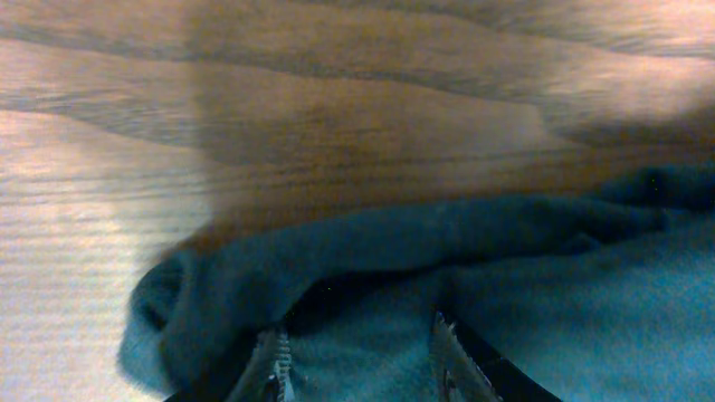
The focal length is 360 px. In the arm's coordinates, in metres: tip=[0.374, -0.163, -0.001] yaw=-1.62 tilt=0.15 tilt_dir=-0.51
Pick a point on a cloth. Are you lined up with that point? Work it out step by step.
Cloth: at (574, 275)
Where the gripper would land: (357, 329)
Gap right in the picture ≈ 0.052 m
Gap up in the picture ≈ 0.018 m
Picture right, in the arm's axes = (cos(yaw), sin(yaw)) = (cos(-1.62), sin(-1.62)) = (-0.049, -0.999)
Picture up, in the arm's axes = (-sin(yaw), cos(yaw)) = (0.999, -0.049)
Move = gap right × picture right + gap up × picture up = 0.052 × (-0.049, -0.999) + 0.018 × (0.999, -0.049) = (0.015, -0.053) m
Target = tip + move = (0.374, -0.163) + (0.015, -0.053) = (0.389, -0.216) m
Length of the move = √(0.015² + (-0.053)²) = 0.055 m
Lined up (within 0.02 m)? 0.055 ≥ 0.02, so no
